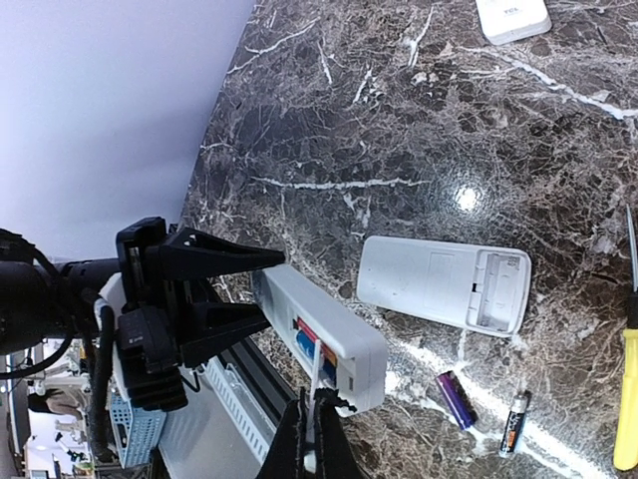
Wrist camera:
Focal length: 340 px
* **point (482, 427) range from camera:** 0.185 meters
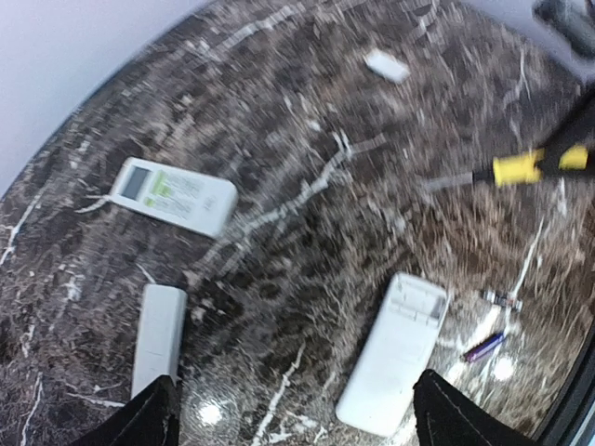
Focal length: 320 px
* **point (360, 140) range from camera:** 0.316 meters
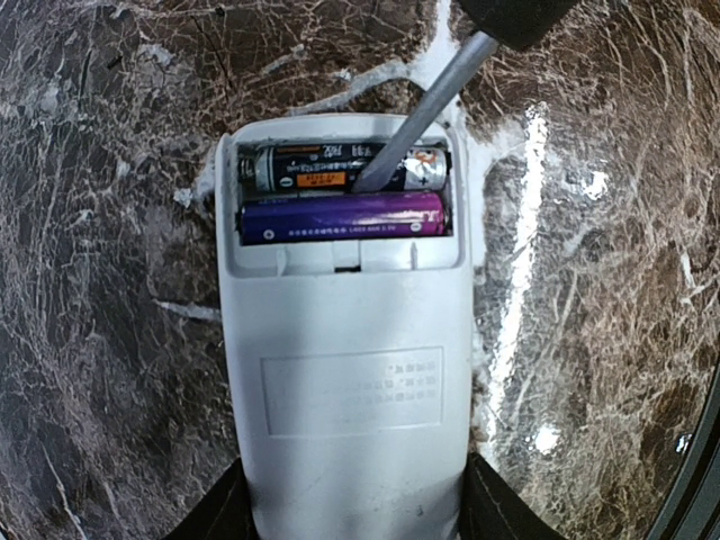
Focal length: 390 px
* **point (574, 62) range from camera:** 0.085 meters
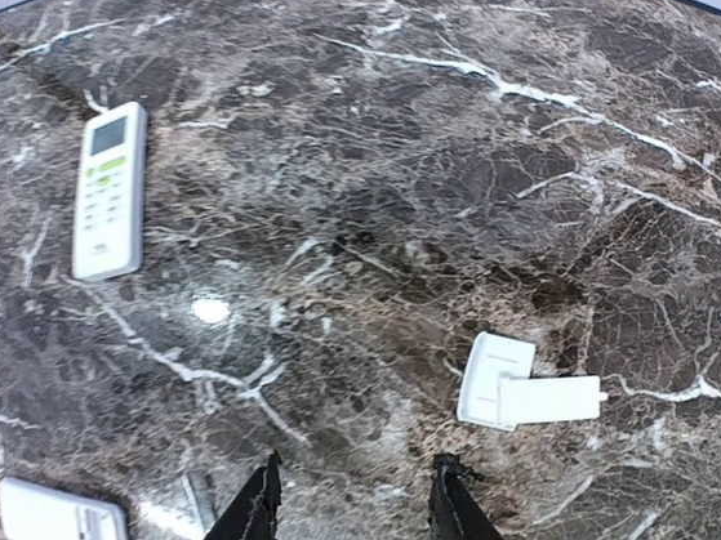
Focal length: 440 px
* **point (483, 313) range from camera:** 0.238 meters
